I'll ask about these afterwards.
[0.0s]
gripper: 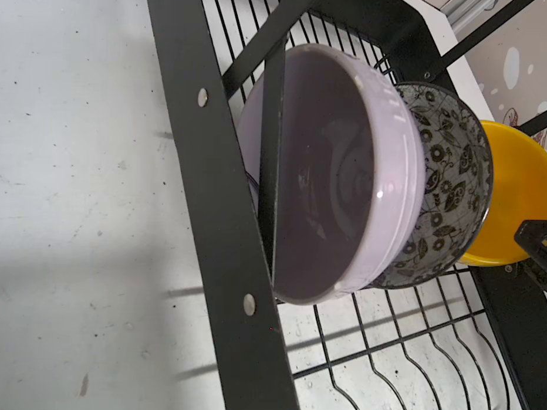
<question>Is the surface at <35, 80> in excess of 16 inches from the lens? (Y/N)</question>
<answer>N</answer>
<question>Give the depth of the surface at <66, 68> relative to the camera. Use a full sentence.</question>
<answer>From the lens, the surface at <66, 68> is about 8.8 inches away.</answer>
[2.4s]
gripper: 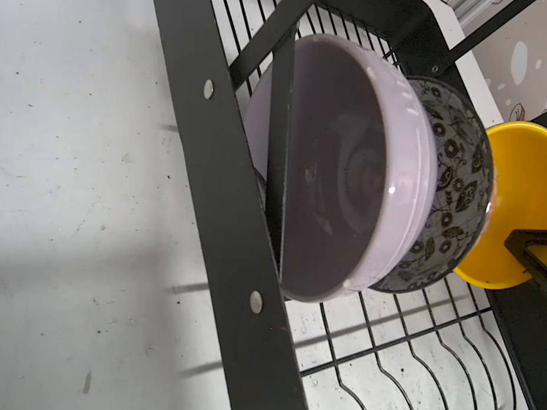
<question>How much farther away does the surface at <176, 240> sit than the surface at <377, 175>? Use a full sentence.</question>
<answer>Behind the surface at <377, 175>, at a greater camera distance, sits the surface at <176, 240>, by 2.2 inches.</answer>
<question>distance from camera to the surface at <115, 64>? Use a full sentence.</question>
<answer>From the viewpoint of this photo, the surface at <115, 64> is 9.2 inches away.</answer>
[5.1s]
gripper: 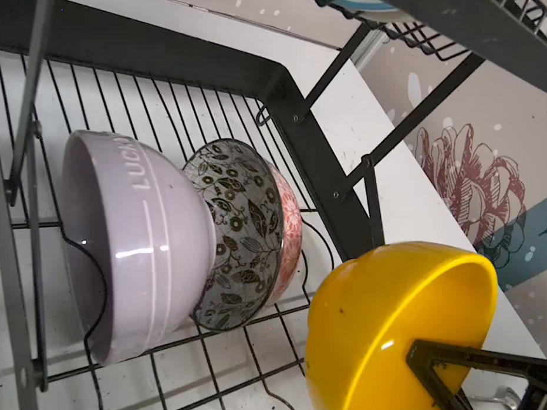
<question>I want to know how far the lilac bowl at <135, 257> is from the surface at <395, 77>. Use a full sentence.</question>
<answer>The distance from the lilac bowl at <135, 257> to the surface at <395, 77> is 28.7 inches.</answer>
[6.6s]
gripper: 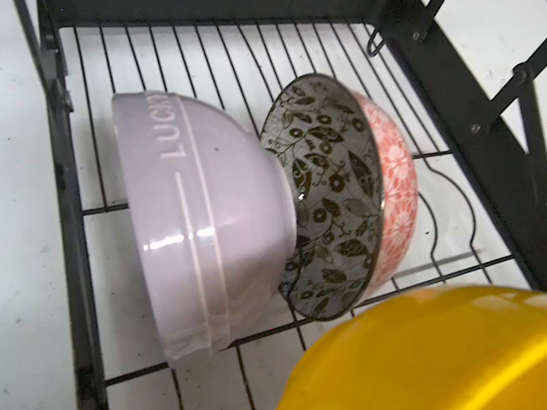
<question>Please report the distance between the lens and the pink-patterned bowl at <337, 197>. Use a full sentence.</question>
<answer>The camera is separated from the pink-patterned bowl at <337, 197> by 9.8 inches.</answer>
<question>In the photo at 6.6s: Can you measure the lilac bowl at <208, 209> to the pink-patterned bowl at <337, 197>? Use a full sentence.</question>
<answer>Taking depth into account, the lilac bowl at <208, 209> and the pink-patterned bowl at <337, 197> are 5.1 inches apart.</answer>
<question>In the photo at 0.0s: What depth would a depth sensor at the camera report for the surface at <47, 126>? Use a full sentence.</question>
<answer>The camera is separated from the surface at <47, 126> by 7.9 inches.</answer>
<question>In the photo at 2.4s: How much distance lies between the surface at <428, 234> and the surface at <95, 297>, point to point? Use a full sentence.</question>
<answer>distance from the surface at <428, 234> to the surface at <95, 297> is roughly 6.6 inches</answer>
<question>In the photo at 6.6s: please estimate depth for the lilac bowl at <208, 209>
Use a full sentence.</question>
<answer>The photo places the lilac bowl at <208, 209> at a depth of 5.3 inches.</answer>
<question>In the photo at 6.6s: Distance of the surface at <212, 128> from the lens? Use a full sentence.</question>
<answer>The depth of the surface at <212, 128> is 6.0 inches.</answer>
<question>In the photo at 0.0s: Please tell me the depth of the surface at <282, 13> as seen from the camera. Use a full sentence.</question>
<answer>The depth of the surface at <282, 13> is 6.2 inches.</answer>
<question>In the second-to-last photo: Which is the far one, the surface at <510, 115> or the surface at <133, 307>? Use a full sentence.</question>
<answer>In terms of distance to the camera, between the surface at <510, 115> and the surface at <133, 307> the larger belongs to the surface at <510, 115>.</answer>
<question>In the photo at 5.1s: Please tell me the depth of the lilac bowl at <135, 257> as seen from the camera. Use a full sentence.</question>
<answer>The depth at the lilac bowl at <135, 257> is 6.6 inches.</answer>
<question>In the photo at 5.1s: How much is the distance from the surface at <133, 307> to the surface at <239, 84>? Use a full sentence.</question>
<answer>Measured point to point, the surface at <133, 307> and the surface at <239, 84> are 12.9 inches apart.</answer>
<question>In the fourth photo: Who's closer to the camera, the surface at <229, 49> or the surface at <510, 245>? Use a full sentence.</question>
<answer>Of the surface at <229, 49> and the surface at <510, 245>, the camera is closer to the surface at <510, 245>.</answer>
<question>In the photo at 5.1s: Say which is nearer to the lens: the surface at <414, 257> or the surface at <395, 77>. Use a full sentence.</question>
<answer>Comparing how far the surface at <414, 257> and the surface at <395, 77> are from the camera, the nearer is the surface at <414, 257>.</answer>
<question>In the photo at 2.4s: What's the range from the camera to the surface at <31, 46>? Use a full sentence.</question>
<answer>From the lens, the surface at <31, 46> is about 8.2 inches away.</answer>
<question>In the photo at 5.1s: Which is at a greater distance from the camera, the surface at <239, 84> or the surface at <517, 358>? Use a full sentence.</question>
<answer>Looking at the surface at <239, 84> and the surface at <517, 358>, the one further back is the surface at <239, 84>.</answer>
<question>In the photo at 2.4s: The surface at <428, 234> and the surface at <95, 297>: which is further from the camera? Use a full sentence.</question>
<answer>Comparing how far the surface at <428, 234> and the surface at <95, 297> are from the camera, the farther is the surface at <428, 234>.</answer>
